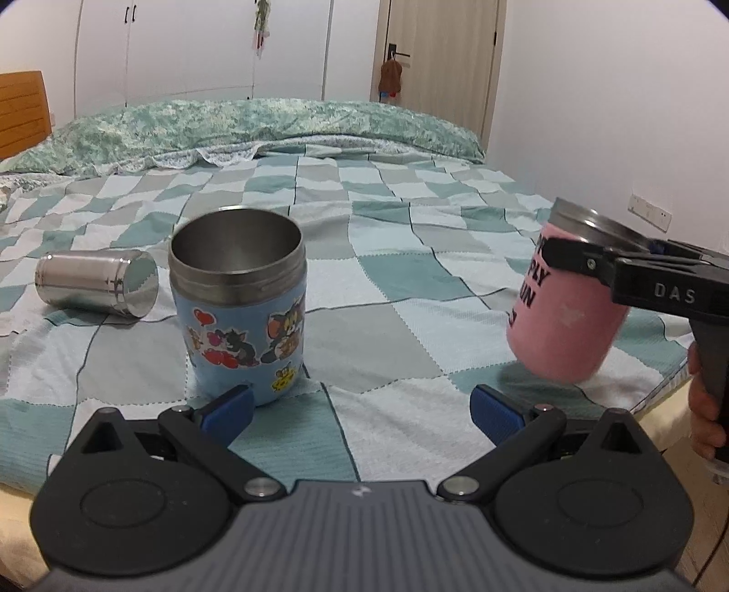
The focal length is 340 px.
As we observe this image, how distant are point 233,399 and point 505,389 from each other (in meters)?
0.20

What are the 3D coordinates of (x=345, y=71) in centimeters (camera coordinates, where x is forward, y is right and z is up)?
(178.7, -11.9, 146.8)

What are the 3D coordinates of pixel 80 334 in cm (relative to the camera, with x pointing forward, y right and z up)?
(23.6, -26.6, -2.8)

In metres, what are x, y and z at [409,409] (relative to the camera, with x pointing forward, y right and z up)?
(0.221, 0.031, -0.071)

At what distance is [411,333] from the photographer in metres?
0.30

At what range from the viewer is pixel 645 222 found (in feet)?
3.83

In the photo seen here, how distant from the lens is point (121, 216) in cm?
49.1

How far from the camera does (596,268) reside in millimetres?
146

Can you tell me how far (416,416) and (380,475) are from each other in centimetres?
5.0

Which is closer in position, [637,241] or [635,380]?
[637,241]

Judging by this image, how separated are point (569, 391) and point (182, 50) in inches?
94.32

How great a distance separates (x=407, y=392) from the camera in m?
0.24

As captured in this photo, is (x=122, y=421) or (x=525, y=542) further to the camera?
(x=122, y=421)

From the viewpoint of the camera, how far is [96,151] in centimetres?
75.8

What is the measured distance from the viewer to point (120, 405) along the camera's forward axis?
0.19m

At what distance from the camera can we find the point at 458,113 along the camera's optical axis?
210.6 cm

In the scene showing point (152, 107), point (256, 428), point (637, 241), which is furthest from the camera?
point (152, 107)

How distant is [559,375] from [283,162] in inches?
31.30

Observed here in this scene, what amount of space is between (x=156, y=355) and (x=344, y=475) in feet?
0.58

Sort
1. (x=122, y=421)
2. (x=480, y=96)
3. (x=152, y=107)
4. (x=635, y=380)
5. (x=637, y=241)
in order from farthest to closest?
(x=480, y=96), (x=152, y=107), (x=635, y=380), (x=637, y=241), (x=122, y=421)

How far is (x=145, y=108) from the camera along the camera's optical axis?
0.88 metres

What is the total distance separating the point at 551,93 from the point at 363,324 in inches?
85.06

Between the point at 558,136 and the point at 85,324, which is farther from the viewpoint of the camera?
the point at 558,136
